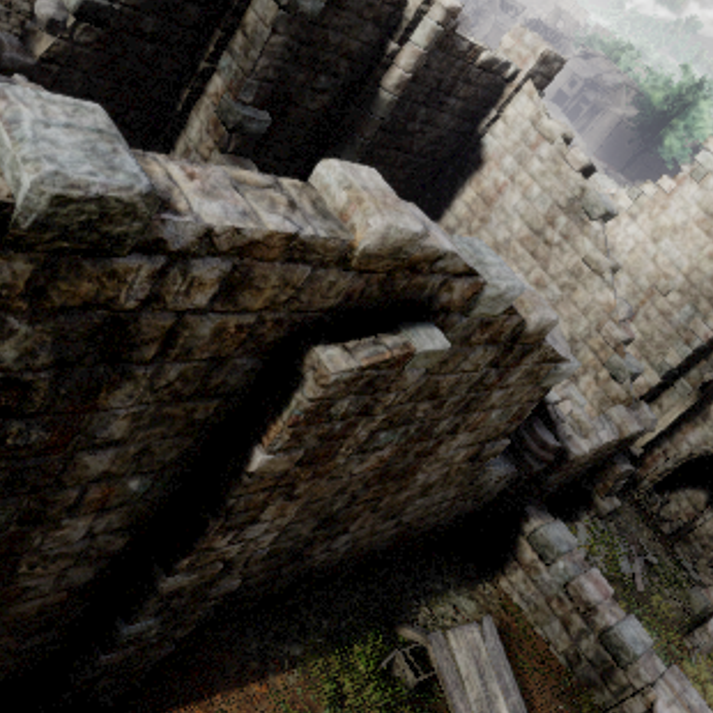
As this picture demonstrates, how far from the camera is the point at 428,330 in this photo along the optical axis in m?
6.35

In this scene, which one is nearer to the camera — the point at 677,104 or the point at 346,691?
the point at 346,691

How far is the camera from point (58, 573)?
6664mm

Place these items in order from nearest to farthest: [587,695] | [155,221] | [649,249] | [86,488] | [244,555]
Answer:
[155,221], [86,488], [244,555], [587,695], [649,249]

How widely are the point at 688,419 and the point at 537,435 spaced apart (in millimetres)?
11019

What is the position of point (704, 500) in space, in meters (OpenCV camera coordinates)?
(12.10, 4.99, 25.45)

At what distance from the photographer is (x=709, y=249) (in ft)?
71.4

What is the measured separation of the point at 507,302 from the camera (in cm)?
725

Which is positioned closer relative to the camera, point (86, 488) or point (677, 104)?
point (86, 488)

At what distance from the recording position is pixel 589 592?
564 inches

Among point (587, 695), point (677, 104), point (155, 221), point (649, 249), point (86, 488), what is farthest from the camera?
point (677, 104)

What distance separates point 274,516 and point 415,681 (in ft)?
19.3

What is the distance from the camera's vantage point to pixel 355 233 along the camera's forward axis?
507 cm

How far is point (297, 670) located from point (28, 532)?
6752 mm

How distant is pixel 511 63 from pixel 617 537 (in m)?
12.8

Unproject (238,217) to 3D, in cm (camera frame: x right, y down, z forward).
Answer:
(-70, -82, 437)

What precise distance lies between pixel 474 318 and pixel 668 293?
57.3 ft

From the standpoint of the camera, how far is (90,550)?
21.8 feet

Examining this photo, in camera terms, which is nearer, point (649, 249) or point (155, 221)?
point (155, 221)

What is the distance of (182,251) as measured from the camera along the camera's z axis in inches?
166

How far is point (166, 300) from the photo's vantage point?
447 cm

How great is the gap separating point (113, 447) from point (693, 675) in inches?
637

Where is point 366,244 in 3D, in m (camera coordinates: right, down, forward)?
(0.08, -0.77, 5.06)
